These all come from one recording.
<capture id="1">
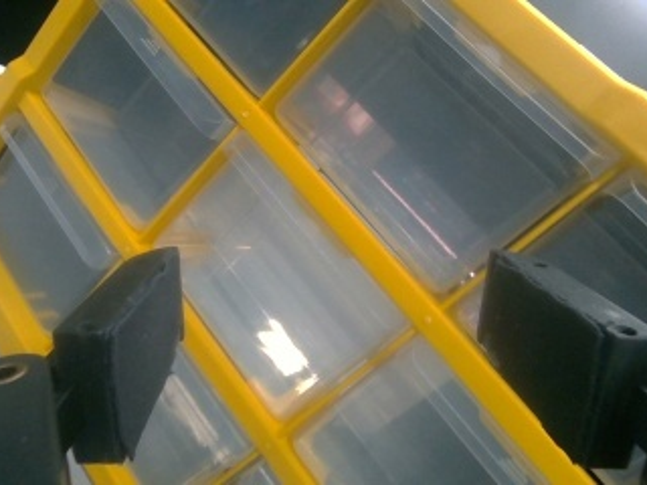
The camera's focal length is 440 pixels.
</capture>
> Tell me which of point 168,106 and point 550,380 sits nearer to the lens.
point 550,380
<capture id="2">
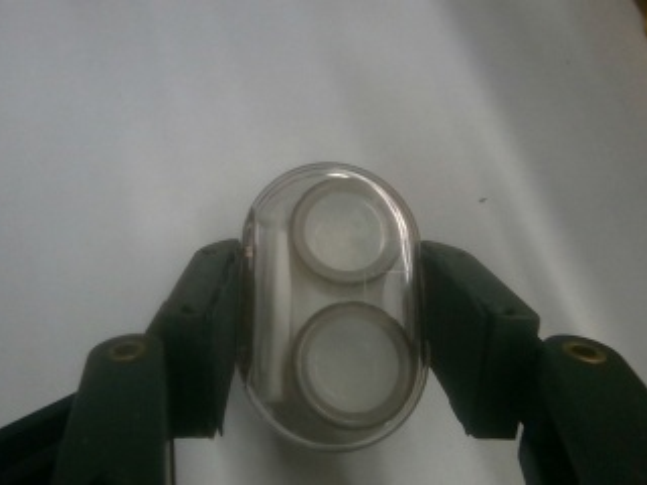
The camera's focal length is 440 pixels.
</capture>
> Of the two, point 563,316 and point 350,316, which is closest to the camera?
point 350,316
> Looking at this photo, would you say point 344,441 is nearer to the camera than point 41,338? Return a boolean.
True
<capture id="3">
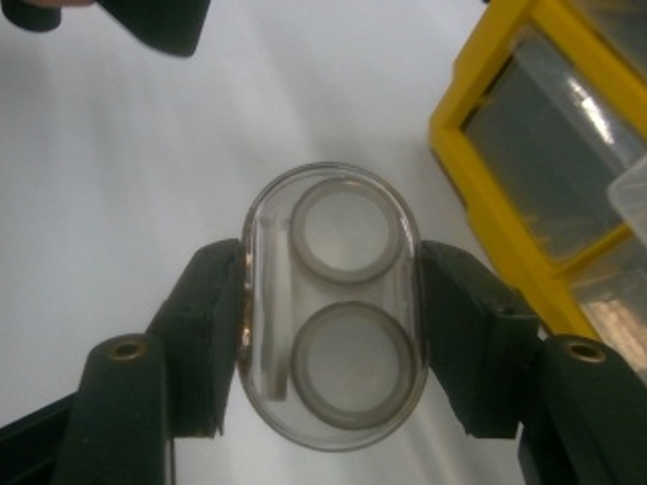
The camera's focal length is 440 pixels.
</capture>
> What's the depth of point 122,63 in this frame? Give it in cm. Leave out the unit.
29
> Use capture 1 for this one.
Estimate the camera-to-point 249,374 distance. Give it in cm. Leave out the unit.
21
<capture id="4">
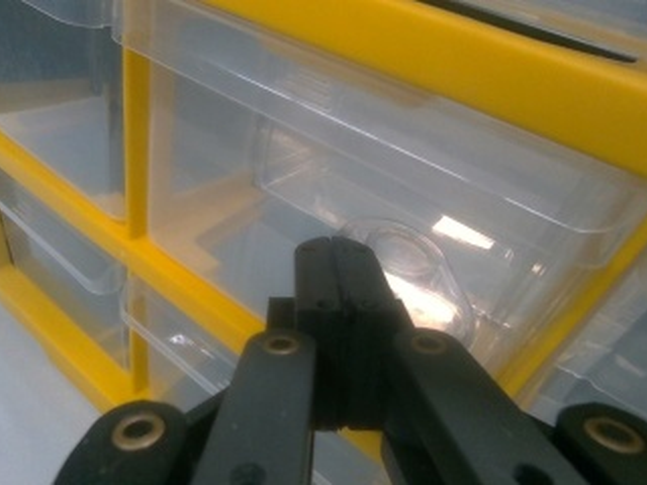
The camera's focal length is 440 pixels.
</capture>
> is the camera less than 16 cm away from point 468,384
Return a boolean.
True
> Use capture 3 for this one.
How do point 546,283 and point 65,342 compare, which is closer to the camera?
point 65,342
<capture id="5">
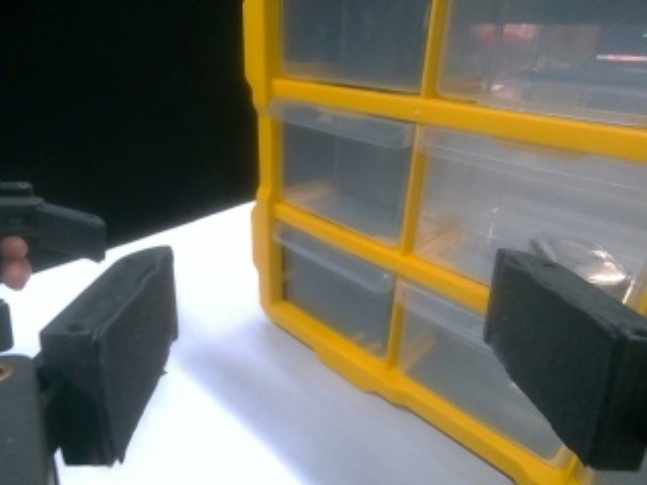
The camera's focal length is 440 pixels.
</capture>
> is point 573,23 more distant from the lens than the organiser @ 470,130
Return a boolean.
False
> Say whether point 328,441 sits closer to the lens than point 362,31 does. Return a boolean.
False
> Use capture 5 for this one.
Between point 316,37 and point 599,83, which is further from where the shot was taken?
point 316,37
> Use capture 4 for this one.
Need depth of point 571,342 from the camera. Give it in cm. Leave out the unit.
9
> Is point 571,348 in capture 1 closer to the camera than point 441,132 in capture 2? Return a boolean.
True
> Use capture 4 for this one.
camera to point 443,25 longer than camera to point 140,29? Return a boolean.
False
